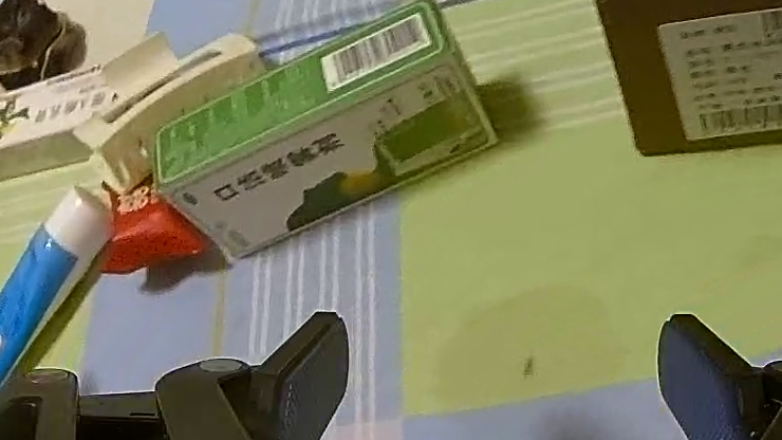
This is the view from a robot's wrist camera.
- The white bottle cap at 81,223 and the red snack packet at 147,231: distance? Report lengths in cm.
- 4 cm
